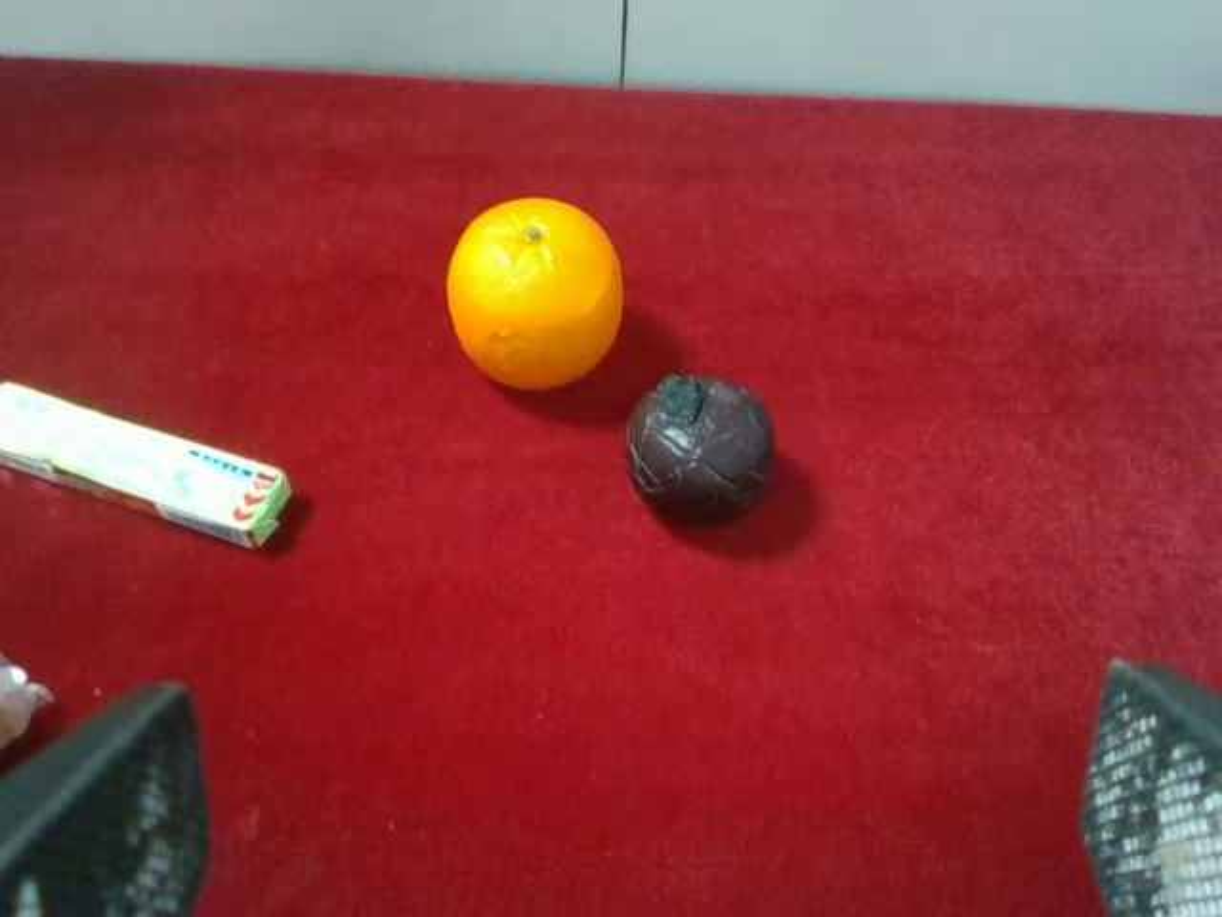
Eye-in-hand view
[request] In centimeters, what is the displacement from the camera's optical center to the dark brown ball? Use the axes x forward, y left, z up.
[reply] (43.3, -3.2, 0.8)
